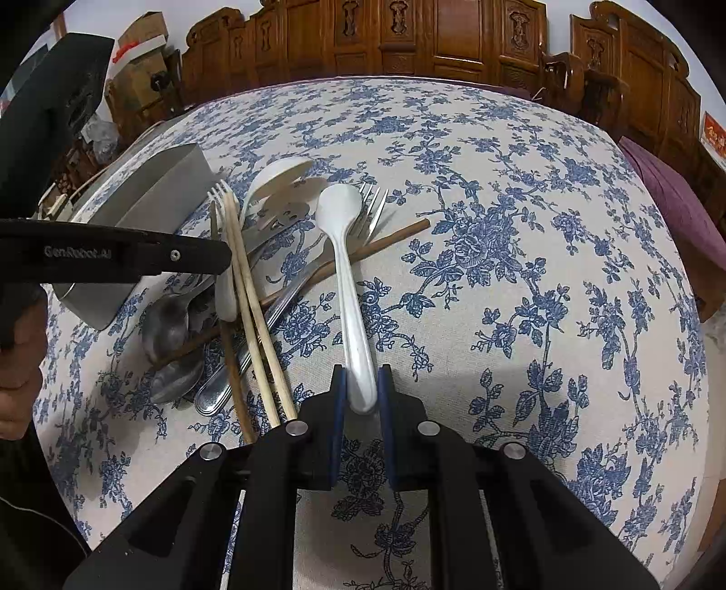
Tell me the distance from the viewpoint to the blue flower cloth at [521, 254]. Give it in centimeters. Roughly 16.1 cm
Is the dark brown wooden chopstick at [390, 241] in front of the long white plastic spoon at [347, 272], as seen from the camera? No
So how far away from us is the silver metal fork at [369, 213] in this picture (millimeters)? Roughly 193 mm
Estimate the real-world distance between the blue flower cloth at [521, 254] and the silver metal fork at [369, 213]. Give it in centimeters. Roughly 11.0 cm
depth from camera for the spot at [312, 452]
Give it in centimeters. Roughly 7.3 cm
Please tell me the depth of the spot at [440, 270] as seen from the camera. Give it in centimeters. Roughly 16.0 cm
